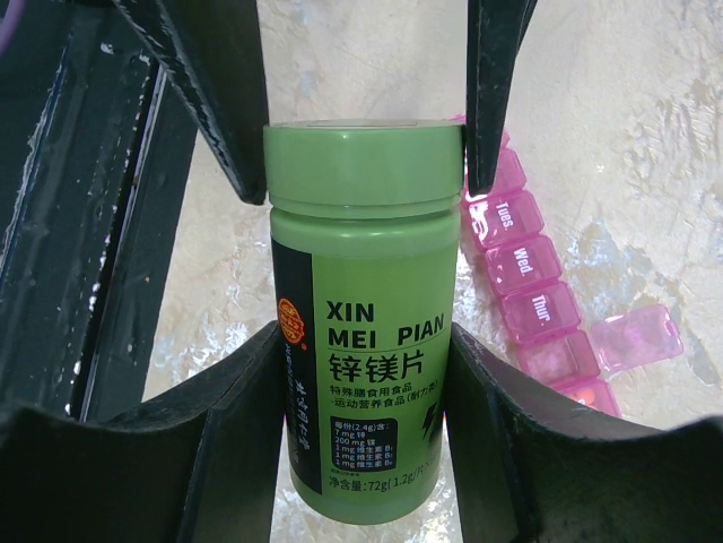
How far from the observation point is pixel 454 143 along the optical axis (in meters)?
0.098

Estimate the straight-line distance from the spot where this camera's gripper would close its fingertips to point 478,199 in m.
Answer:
0.143

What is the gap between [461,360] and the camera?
4.55 inches

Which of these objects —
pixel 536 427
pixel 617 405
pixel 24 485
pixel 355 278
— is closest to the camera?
pixel 24 485

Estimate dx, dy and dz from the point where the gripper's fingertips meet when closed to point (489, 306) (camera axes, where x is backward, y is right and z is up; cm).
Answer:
(-11.9, 7.3, 0.1)

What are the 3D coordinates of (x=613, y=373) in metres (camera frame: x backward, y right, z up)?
(-0.258, 0.143, -0.056)

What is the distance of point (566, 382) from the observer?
244 mm

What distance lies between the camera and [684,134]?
0.945 feet

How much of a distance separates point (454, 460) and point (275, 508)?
16.7 cm

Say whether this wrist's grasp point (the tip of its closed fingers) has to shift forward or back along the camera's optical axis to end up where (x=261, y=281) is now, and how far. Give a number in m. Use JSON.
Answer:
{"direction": "forward", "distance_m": 0.127}

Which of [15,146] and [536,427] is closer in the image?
[536,427]

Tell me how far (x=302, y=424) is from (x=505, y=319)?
6.37 inches

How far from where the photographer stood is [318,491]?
12.5 cm

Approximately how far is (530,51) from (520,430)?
0.306 m

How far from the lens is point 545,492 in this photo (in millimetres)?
62

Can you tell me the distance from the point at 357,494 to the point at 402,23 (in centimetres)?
30.7

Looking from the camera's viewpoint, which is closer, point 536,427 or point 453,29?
point 536,427

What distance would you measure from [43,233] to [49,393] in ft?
0.331

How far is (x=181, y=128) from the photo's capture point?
30.7 cm

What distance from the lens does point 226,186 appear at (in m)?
0.290

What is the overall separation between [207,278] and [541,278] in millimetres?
200

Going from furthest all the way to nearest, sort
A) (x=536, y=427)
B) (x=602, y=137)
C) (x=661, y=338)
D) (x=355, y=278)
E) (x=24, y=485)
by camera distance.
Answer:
1. (x=602, y=137)
2. (x=661, y=338)
3. (x=355, y=278)
4. (x=536, y=427)
5. (x=24, y=485)

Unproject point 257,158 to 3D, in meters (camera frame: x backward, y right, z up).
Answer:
(-0.120, -0.031, 0.032)

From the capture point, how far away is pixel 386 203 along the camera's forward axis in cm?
9.3

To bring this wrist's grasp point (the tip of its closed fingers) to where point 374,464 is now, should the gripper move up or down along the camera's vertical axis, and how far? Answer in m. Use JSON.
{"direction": "down", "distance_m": 0.031}

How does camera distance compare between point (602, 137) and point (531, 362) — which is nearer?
point (531, 362)

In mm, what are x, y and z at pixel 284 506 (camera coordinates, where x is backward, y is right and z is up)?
(-249, -49, -128)
